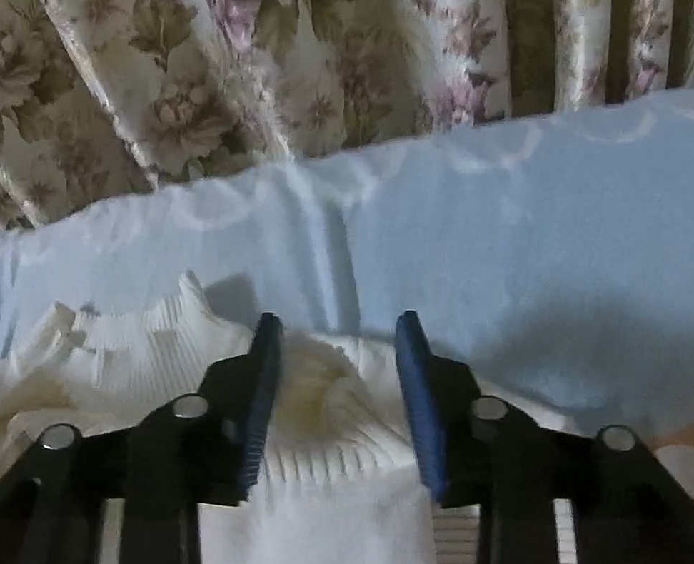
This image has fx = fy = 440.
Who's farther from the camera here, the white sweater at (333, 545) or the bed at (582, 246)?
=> bed
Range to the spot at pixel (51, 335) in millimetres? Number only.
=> 262
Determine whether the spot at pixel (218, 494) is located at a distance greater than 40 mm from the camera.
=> yes
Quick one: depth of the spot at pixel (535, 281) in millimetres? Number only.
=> 213
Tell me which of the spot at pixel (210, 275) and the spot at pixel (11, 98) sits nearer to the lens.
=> spot at pixel (210, 275)
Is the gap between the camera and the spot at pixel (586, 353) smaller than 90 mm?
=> no
